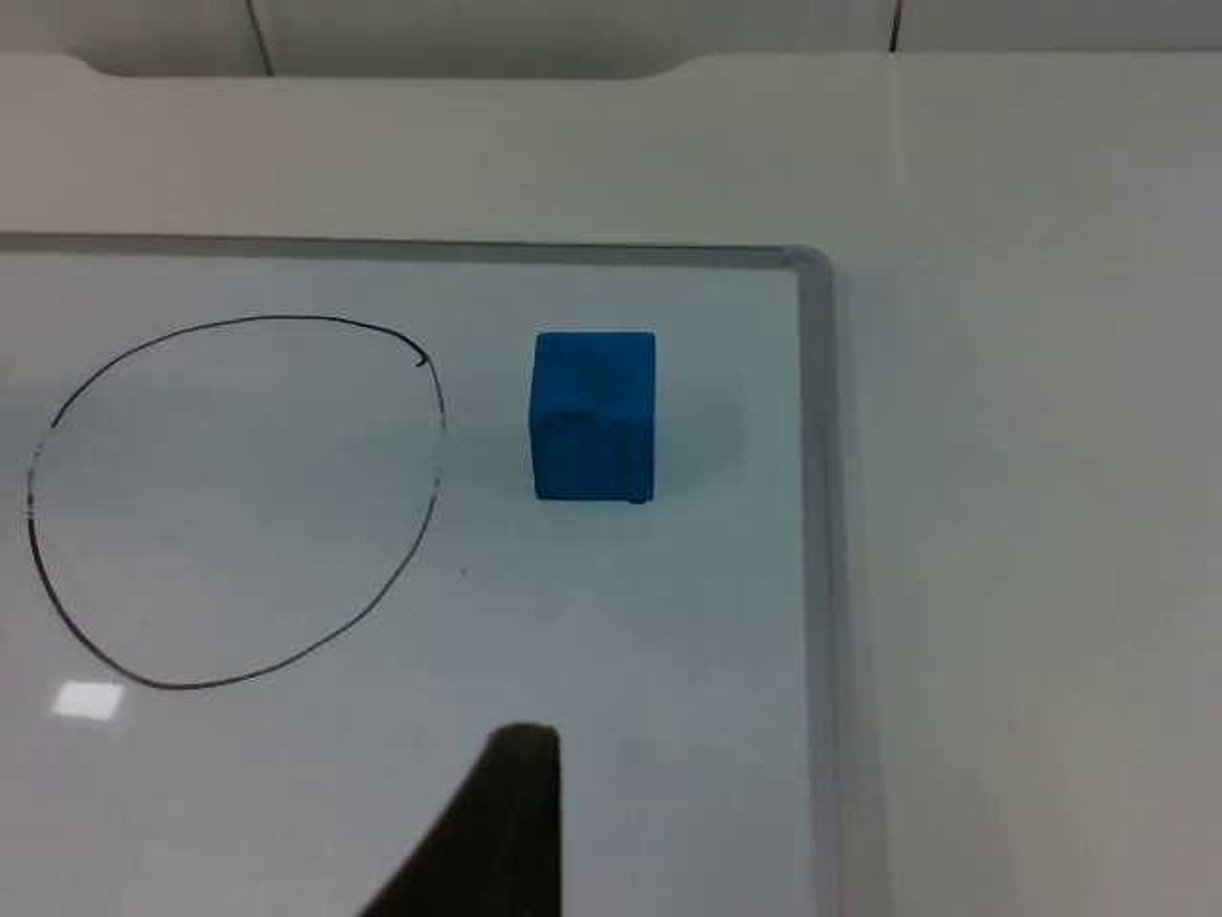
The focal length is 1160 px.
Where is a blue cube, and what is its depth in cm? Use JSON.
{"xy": [596, 381], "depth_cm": 45.9}
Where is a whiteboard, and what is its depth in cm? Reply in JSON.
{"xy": [235, 482], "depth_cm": 50.1}
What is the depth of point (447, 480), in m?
0.50
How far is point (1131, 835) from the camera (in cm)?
38.5
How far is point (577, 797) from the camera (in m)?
0.40
